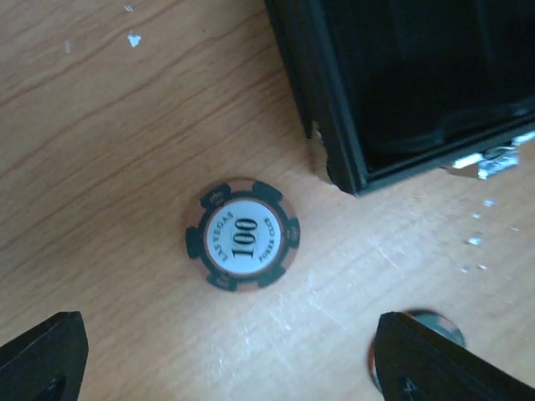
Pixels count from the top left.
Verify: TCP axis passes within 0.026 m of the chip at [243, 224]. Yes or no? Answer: yes
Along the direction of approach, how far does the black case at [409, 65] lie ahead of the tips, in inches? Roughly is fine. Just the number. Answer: 2
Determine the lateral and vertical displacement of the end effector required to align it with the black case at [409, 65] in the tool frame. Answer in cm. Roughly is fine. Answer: 6 right / 6 up
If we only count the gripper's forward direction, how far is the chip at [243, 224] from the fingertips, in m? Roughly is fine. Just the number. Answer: 0.04
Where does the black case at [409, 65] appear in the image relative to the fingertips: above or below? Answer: above
